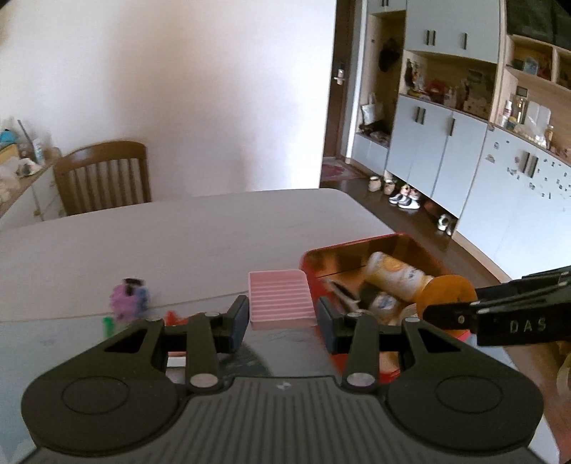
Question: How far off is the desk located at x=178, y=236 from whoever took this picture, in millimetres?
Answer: Around 436 millimetres

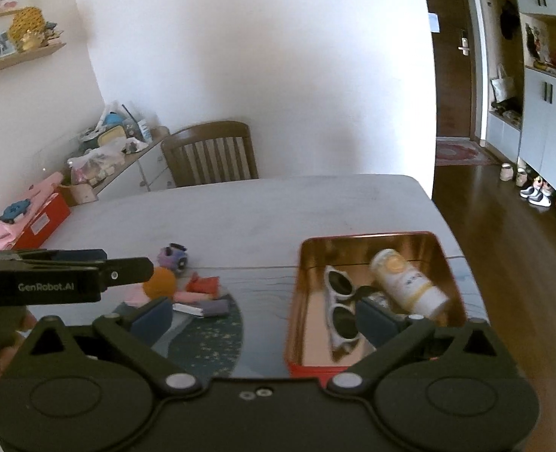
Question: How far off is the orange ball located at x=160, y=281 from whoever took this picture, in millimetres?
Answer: Around 371 millimetres

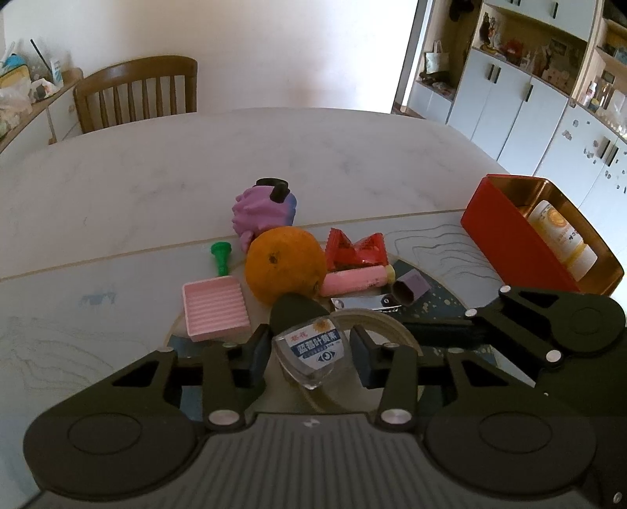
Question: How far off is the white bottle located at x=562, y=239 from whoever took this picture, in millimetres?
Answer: Around 251 millimetres

